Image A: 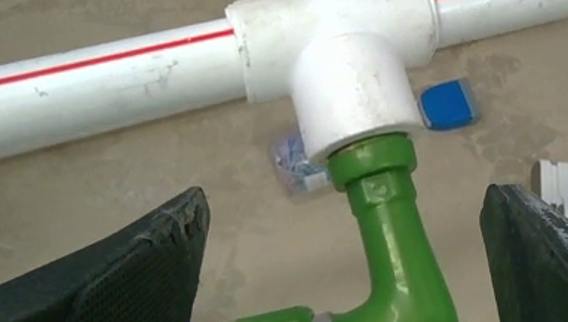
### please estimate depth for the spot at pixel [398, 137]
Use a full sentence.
The distance between the lens and the spot at pixel [398, 137] is 0.192 m.

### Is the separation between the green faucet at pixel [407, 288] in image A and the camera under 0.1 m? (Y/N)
N.

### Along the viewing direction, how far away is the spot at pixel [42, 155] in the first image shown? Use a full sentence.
From the lens, the spot at pixel [42, 155] in the first image shown is about 0.608 m away.

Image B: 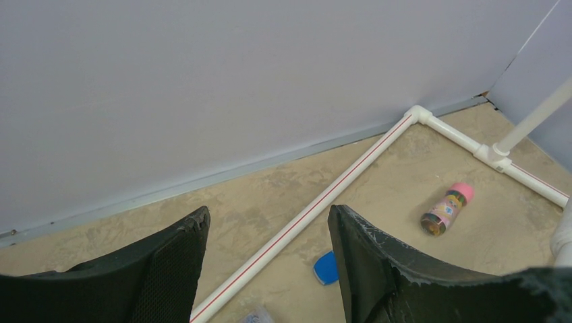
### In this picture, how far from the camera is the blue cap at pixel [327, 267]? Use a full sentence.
Measured from the camera, the blue cap at pixel [327, 267] is 0.459 m away.

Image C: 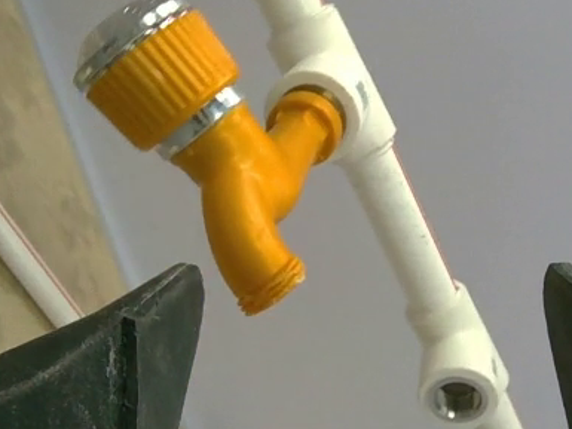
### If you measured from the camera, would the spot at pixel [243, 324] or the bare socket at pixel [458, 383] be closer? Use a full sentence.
Of the spot at pixel [243, 324] and the bare socket at pixel [458, 383], the one in front from the camera's view is the bare socket at pixel [458, 383].

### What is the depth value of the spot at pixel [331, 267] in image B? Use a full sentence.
The depth of the spot at pixel [331, 267] in image B is 0.459 m.

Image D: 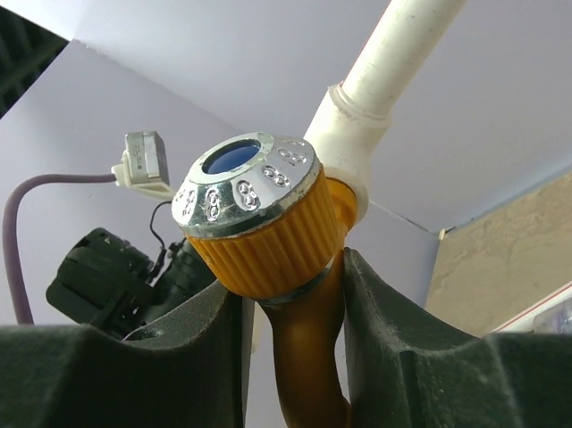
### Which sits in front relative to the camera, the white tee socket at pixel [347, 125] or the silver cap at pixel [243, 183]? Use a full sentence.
Weighing the white tee socket at pixel [347, 125] against the silver cap at pixel [243, 183] for camera distance, the nearer is the silver cap.

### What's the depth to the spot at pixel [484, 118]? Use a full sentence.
The camera's distance to the spot at pixel [484, 118] comes out to 0.603 m.

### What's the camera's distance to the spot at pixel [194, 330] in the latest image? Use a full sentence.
The spot at pixel [194, 330] in the latest image sits 0.075 m from the camera.

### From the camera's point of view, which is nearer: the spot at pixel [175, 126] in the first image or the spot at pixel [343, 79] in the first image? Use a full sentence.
Comparing the spot at pixel [175, 126] in the first image with the spot at pixel [343, 79] in the first image, the nearer to the camera is the spot at pixel [343, 79] in the first image.

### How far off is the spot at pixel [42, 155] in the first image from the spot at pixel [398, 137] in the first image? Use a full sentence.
The spot at pixel [398, 137] in the first image and the spot at pixel [42, 155] in the first image sit about 0.482 m from each other.

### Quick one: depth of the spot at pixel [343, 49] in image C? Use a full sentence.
The depth of the spot at pixel [343, 49] in image C is 0.267 m.

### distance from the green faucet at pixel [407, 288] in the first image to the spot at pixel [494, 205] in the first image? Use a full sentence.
Measured point to point, the green faucet at pixel [407, 288] in the first image and the spot at pixel [494, 205] in the first image are 0.046 m apart.

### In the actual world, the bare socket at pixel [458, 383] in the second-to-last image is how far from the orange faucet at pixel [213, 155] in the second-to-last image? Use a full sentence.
A string stretched from the bare socket at pixel [458, 383] in the second-to-last image to the orange faucet at pixel [213, 155] in the second-to-last image would measure 0.189 m.

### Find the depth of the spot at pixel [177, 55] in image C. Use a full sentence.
As far as I can tell, the spot at pixel [177, 55] in image C is 0.170 m from the camera.

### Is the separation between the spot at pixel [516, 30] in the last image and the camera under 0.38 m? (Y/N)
N.

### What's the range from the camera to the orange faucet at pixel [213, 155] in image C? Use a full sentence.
Relative to the camera, the orange faucet at pixel [213, 155] in image C sits at a depth of 0.178 m.

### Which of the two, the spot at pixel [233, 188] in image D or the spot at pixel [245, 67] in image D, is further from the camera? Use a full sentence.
Of the pair the spot at pixel [233, 188] in image D and the spot at pixel [245, 67] in image D, the one farther out is the spot at pixel [245, 67] in image D.

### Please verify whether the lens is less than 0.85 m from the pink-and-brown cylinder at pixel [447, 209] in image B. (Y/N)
Y.

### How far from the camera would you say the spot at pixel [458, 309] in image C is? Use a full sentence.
The depth of the spot at pixel [458, 309] in image C is 0.304 m.

